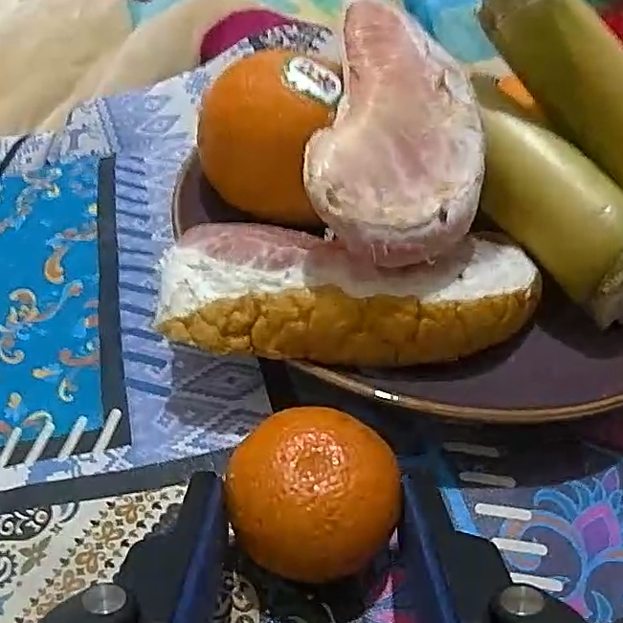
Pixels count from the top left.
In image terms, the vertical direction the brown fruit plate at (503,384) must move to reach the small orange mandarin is down.
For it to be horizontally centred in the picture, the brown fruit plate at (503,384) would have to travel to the left.
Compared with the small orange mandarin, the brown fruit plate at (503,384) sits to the right in the photo.
